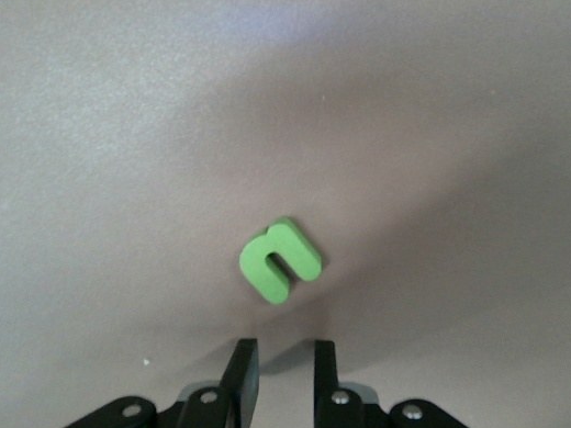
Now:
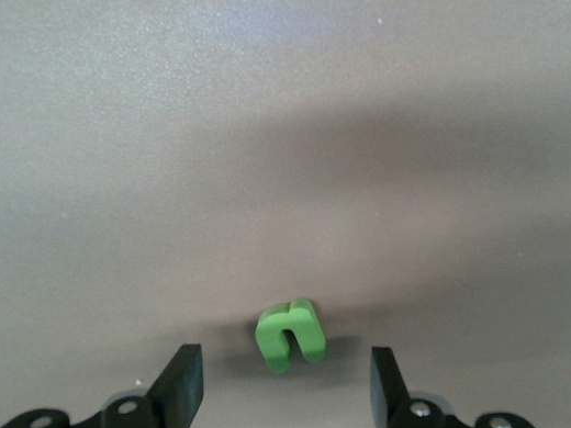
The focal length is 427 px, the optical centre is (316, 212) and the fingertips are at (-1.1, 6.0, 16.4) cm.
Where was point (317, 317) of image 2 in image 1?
[303, 233]
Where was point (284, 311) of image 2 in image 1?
[263, 233]
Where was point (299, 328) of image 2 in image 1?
[285, 249]
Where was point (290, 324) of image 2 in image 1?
[273, 246]
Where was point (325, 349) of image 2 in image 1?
[323, 266]
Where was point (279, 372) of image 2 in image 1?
[278, 302]
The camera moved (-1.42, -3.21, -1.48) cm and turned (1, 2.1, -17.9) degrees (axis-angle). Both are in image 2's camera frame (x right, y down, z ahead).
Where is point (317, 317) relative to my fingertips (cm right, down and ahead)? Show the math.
Match in image 1: (303, 233)
Lens distortion: small
Corrected for the turn = (303, 233) rotated by (-1, -2.1, 17.9) degrees = (281, 233)
Parallax in y = 233 - 317 = -84 px
Pixels from centre = 233 - 212 = 21 px
Depth = (focal length * move down - pixels from centre * move ahead) / parallax = (427 * (-3.21) - 21 * (-1.48)) / (-84) = (-1370.67 - (-31.08)) / (-84) = -1339.59 / (-84) = 15.9 cm
Right of the camera = (x - centre x) * depth / focal length = (317 - 316) * 15.9 / 427 = 0.0 cm
Down from the camera = (y - centre y) * depth / focal length = (317 - 212) * 15.9 / 427 = 3.9 cm
Offset = (right, down, depth) - fingertips = (0.0, 3.9, 15.9) - (-1.1, 6.0, 16.4) = (1.1, -2.1, -0.5) cm
Between the fingers? no
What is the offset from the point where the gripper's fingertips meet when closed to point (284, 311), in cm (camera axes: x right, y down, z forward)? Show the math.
Match in image 1: (263, 233)
Lens distortion: small
Corrected for the turn = (263, 233) rotated by (-1, -2.1, 17.9) degrees = (242, 221)
Parallax in y = 221 - 311 = -90 px
Pixels from centre = 221 - 212 = 9 px
Depth = (focal length * move down - pixels from centre * move ahead) / parallax = (427 * (-3.21) - 9 * (-1.48)) / (-90) = (-1370.67 - (-13.32)) / (-90) = -1357.35 / (-90) = 15.1 cm
Right of the camera = (x - centre x) * depth / focal length = (284 - 316) * 15.1 / 427 = -1.1 cm
Down from the camera = (y - centre y) * depth / focal length = (311 - 212) * 15.1 / 427 = 3.5 cm
Offset = (right, down, depth) - fingertips = (-1.1, 3.5, 15.1) - (-1.1, 6.0, 16.4) = (0.0, -2.5, -1.3) cm
Between the fingers? no
